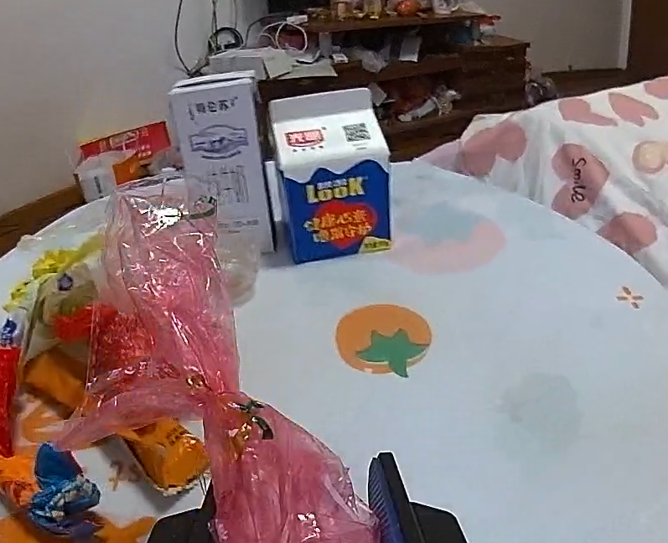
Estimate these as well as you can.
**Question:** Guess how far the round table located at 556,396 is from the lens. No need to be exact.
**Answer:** 0.25 meters.

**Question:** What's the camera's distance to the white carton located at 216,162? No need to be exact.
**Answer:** 0.34 meters.

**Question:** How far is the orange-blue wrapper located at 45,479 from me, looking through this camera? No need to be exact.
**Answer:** 0.19 meters.

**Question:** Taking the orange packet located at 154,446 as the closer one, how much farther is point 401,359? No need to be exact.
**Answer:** 0.07 meters.

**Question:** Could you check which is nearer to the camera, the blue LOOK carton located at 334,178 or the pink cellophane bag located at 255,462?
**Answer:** The pink cellophane bag.

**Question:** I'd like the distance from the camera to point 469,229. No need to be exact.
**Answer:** 0.38 meters.

